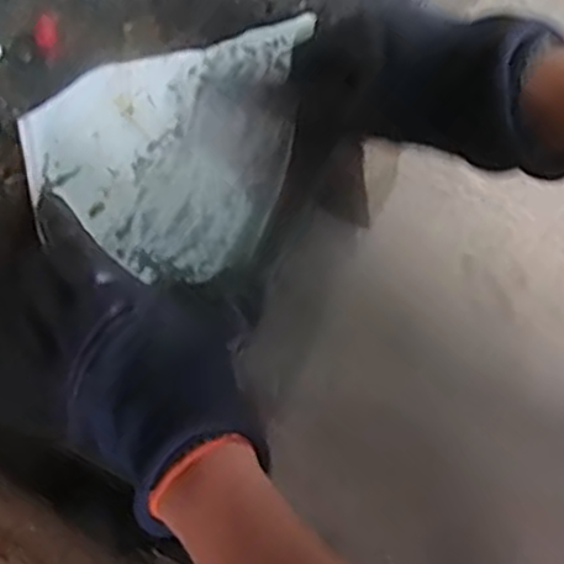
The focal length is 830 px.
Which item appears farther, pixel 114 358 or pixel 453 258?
pixel 453 258

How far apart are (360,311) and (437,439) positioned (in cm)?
13.5

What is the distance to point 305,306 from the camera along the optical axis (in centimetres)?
78.2

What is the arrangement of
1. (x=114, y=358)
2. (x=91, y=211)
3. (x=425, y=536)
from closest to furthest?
(x=114, y=358)
(x=91, y=211)
(x=425, y=536)

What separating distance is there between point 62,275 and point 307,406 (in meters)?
0.363

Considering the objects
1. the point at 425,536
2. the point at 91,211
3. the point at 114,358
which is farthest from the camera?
the point at 425,536

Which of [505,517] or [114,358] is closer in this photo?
[114,358]

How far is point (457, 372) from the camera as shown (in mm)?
740

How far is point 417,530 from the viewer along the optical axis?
703 millimetres

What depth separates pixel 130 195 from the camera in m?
0.464

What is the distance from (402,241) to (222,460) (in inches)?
17.83

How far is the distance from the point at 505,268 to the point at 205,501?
47.9cm

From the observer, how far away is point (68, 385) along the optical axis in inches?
15.54

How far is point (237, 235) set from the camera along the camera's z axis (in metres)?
0.452

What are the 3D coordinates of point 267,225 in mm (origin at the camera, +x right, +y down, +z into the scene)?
(-8, -31, 460)

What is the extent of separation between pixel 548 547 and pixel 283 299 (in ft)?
1.058

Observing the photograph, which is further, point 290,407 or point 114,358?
point 290,407

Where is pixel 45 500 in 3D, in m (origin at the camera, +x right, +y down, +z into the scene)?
(-0.169, 0.156, 0.589)

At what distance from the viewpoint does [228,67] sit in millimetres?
479

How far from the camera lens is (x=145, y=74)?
0.484 meters

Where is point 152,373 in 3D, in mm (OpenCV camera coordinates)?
(-60, 42, 384)

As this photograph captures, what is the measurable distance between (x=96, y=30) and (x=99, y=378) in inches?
9.26

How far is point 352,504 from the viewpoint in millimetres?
706
